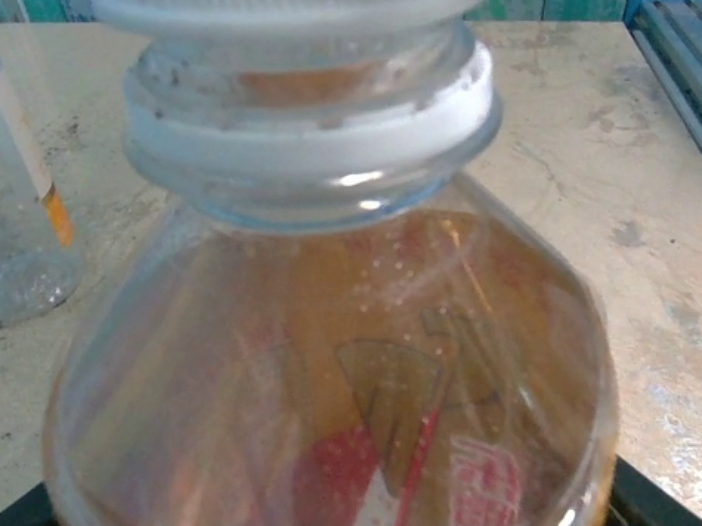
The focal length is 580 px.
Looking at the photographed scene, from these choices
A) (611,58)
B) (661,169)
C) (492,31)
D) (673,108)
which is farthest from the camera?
(492,31)

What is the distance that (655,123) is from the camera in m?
0.380

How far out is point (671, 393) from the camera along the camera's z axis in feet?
0.730

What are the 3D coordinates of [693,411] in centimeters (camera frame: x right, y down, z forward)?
(12.6, 5.5, 21.6)

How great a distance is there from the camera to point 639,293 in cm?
26.3

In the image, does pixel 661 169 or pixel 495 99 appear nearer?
pixel 661 169

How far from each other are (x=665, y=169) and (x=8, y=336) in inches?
14.28

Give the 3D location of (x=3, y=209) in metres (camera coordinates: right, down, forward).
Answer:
(-0.147, -0.023, 0.238)

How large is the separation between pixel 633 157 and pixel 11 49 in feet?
1.904

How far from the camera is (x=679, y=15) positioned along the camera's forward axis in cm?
53.3

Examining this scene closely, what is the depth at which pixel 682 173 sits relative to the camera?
0.334 m

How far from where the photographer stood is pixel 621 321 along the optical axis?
0.823 ft

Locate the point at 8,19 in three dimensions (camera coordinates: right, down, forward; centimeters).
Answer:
(-42.1, -29.8, 68.0)

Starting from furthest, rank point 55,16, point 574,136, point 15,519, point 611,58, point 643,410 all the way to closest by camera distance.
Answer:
point 55,16
point 611,58
point 574,136
point 643,410
point 15,519

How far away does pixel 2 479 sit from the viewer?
0.681 feet

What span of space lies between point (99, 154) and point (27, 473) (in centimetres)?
24.0

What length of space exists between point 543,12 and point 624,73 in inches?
7.40

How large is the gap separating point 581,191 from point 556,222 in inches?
1.38

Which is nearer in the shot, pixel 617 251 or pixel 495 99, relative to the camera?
pixel 617 251

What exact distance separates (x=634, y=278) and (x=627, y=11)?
43.3 centimetres

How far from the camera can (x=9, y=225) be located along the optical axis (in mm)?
243

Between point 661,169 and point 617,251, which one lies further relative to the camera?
point 661,169

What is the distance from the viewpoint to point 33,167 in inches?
9.54
